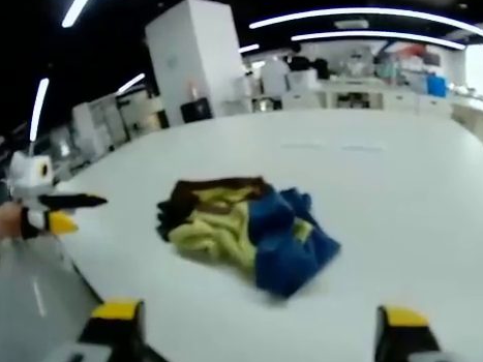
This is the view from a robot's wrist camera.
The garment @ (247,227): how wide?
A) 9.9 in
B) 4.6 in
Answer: B
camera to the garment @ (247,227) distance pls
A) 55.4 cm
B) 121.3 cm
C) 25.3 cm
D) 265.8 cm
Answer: C
